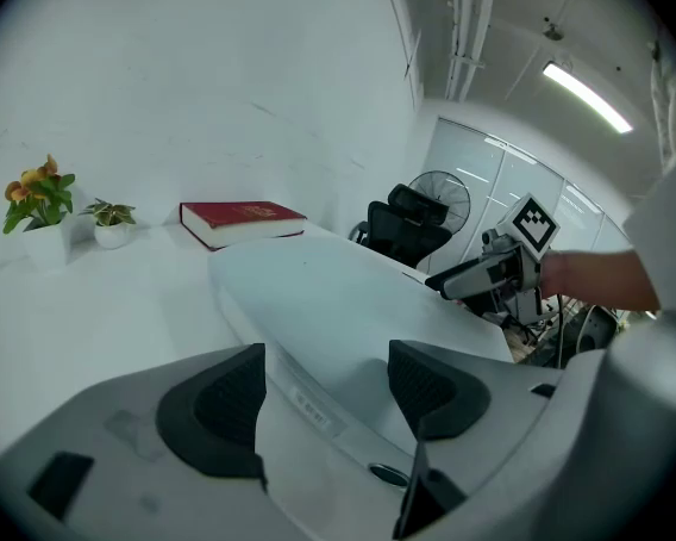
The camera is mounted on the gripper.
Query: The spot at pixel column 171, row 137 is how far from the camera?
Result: 20.8 cm.
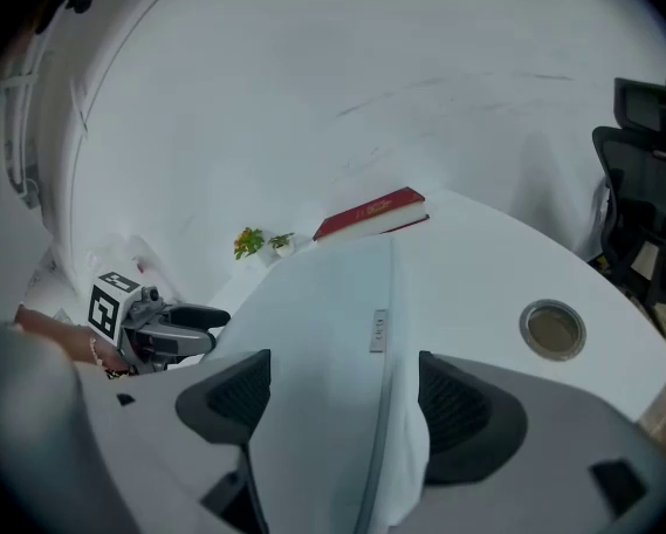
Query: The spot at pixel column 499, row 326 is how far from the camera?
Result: 12.3 cm.
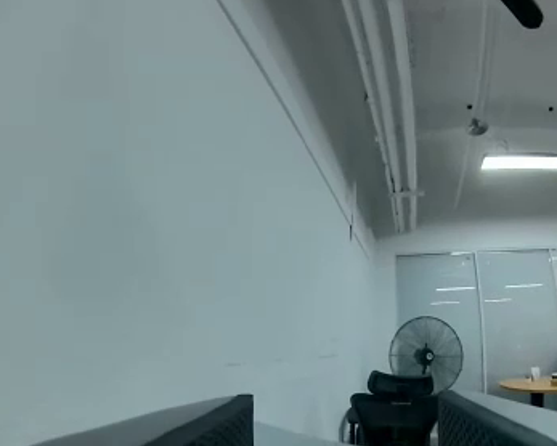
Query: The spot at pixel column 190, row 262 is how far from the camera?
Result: 60.8 cm.
